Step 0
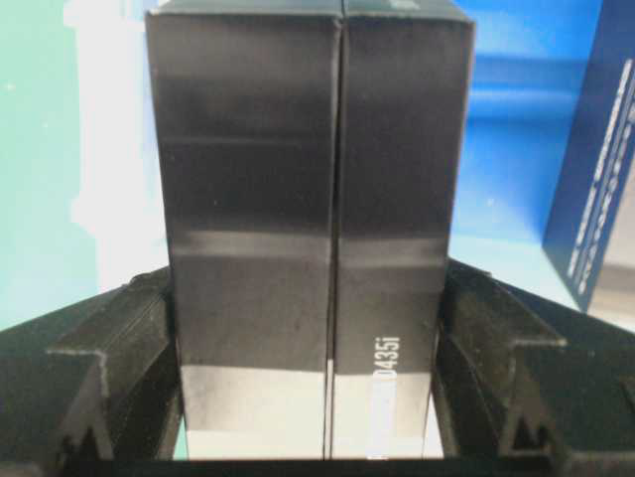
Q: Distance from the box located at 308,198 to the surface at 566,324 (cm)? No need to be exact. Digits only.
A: 5
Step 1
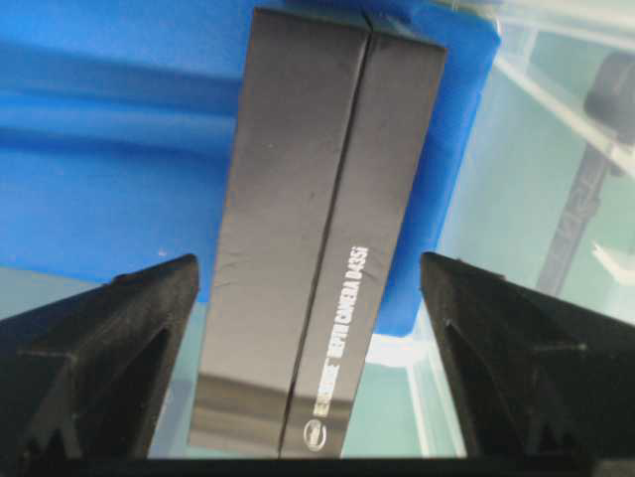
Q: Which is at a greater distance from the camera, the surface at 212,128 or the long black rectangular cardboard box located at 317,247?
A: surface at 212,128
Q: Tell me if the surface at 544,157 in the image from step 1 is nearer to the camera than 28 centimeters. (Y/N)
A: Y.
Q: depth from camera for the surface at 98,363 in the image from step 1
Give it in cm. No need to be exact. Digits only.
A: 10
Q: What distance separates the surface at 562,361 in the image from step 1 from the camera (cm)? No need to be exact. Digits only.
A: 9
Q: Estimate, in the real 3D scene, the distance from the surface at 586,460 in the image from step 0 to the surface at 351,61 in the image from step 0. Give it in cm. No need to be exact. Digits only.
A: 6
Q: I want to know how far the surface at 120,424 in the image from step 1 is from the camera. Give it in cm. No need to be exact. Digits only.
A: 12
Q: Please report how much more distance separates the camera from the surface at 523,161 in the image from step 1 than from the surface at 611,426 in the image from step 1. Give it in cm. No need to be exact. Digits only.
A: 15
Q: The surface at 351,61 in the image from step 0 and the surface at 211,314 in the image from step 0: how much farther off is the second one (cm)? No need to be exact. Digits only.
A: 2
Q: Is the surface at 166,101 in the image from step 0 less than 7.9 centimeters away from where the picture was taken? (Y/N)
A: N.
